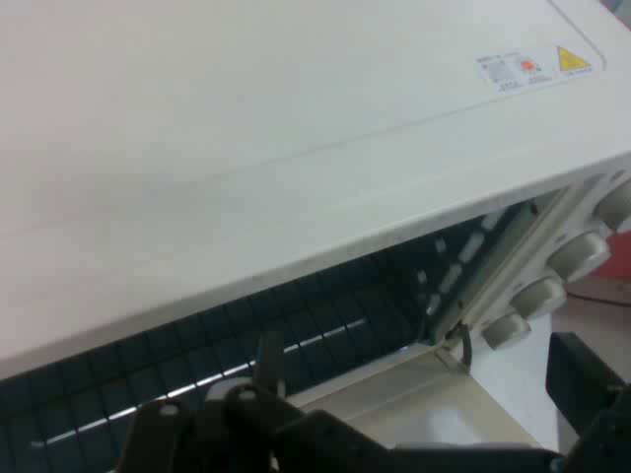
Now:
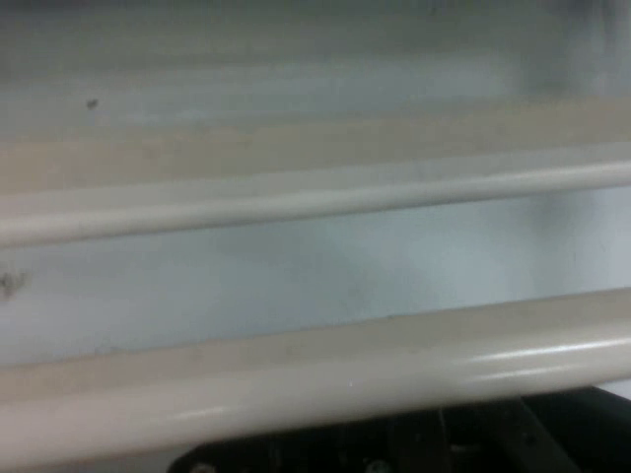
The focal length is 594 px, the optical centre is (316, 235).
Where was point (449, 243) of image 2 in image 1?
out of view
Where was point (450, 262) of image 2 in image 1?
out of view
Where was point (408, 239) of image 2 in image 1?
out of view
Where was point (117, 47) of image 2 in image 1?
out of view
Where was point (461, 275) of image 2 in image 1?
out of view
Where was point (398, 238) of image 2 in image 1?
out of view
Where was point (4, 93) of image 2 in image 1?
out of view
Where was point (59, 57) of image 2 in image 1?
out of view
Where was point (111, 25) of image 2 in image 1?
out of view
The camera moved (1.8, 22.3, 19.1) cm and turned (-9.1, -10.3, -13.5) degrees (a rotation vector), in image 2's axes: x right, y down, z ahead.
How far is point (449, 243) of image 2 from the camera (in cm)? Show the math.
In image 1: out of view, so can't triangulate
Depth by eye: about 30.2 cm
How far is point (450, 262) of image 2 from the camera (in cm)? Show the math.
In image 1: out of view, so can't triangulate
Depth by eye: about 30.0 cm
